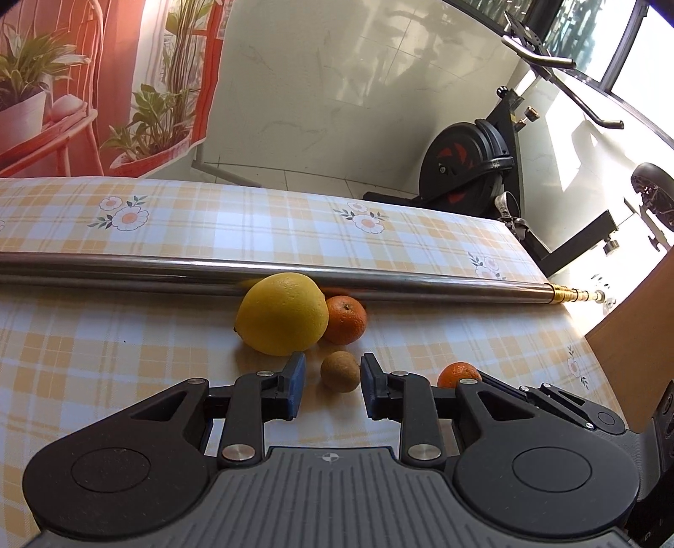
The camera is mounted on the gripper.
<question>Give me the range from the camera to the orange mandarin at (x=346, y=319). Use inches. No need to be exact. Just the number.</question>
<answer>9</answer>
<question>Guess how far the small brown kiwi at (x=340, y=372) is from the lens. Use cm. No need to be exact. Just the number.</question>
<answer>21</answer>
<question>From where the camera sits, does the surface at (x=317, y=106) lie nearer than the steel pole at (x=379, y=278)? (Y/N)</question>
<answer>N</answer>
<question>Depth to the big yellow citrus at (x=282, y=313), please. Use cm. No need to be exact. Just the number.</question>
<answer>19</answer>
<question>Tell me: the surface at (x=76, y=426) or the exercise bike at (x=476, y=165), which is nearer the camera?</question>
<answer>surface at (x=76, y=426)</answer>
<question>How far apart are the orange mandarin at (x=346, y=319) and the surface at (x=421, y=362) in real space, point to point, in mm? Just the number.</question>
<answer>83</answer>
